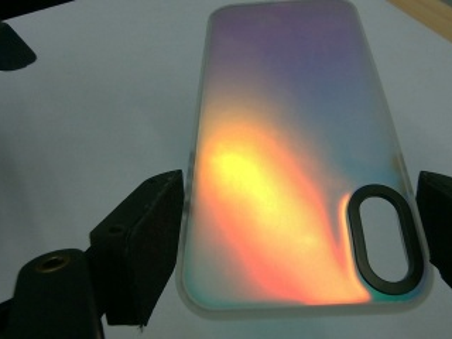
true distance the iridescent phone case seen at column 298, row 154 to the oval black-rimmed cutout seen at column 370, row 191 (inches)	0.9
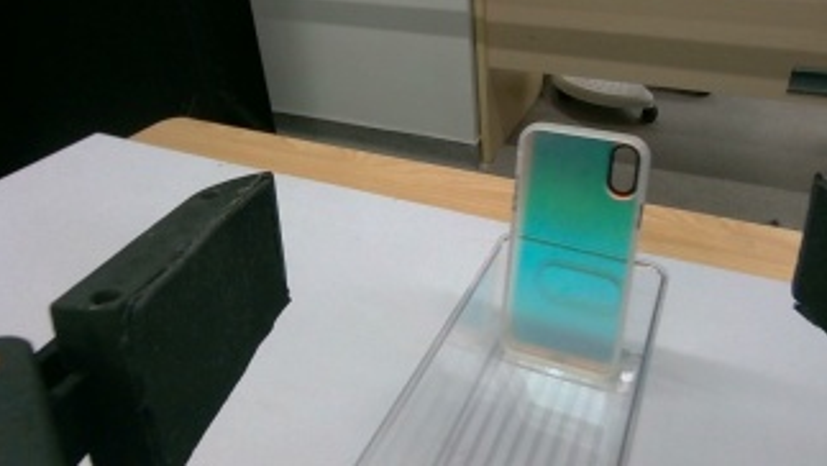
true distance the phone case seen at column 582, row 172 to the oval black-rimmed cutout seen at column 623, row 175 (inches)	0.9
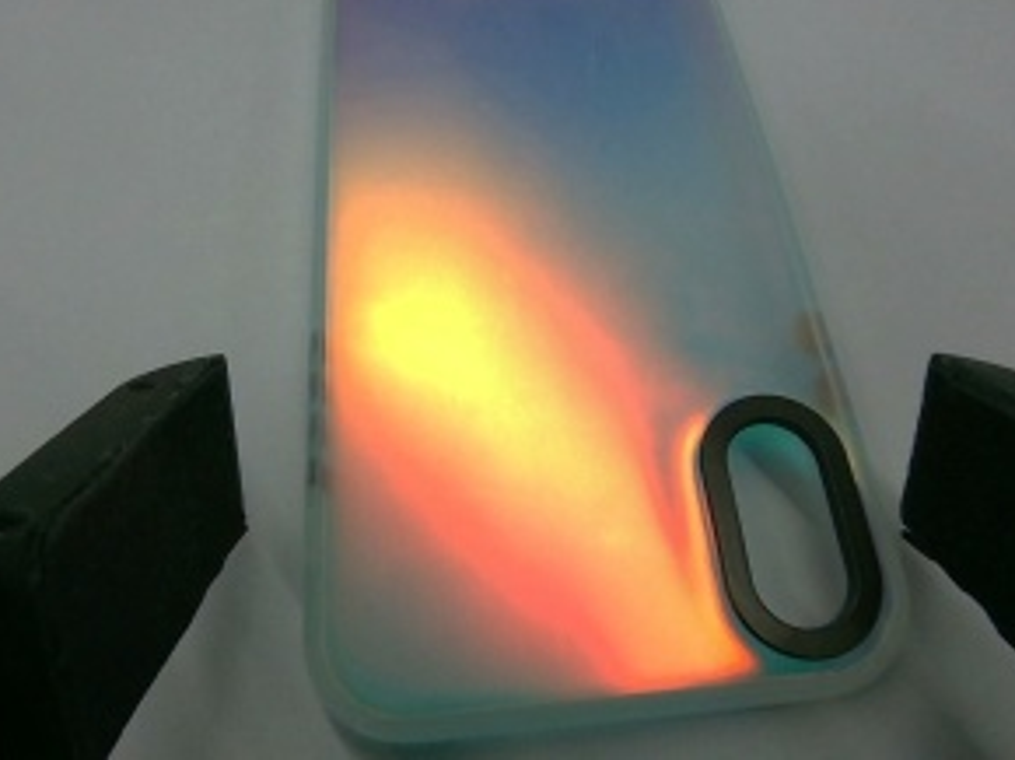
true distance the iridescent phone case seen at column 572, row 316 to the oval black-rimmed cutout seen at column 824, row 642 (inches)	2.3
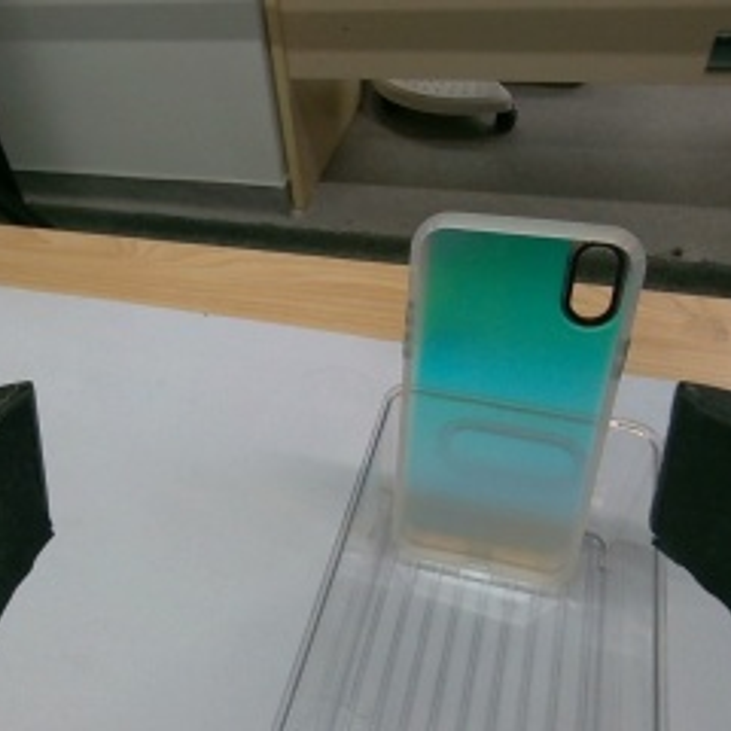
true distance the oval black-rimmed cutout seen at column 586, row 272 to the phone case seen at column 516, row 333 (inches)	1.2
